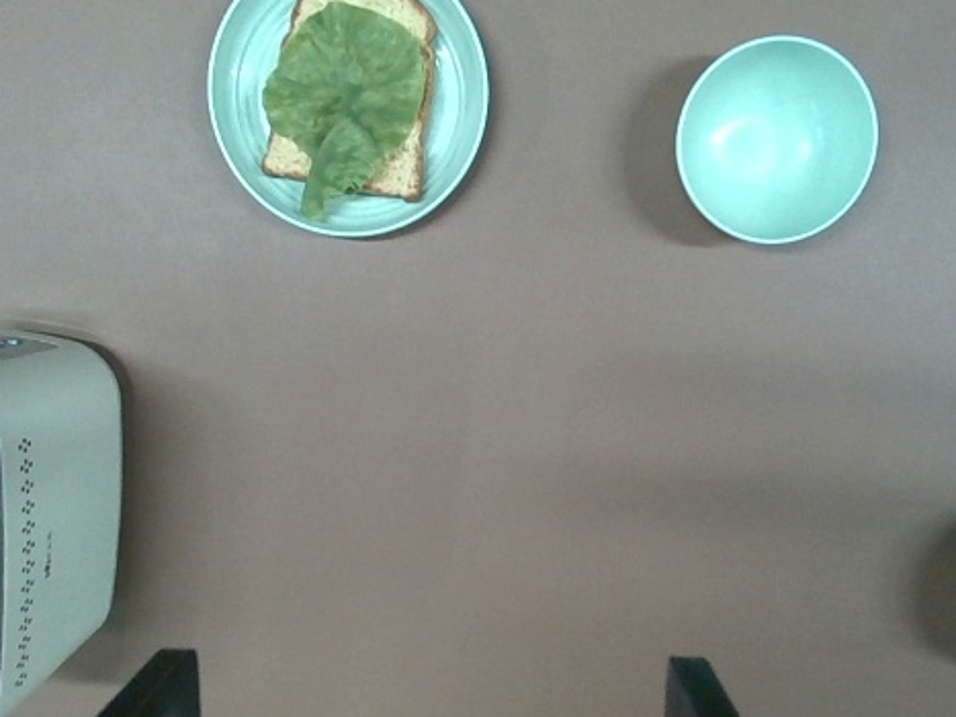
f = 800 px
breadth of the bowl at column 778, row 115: 13.4cm
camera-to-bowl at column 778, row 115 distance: 56.6cm
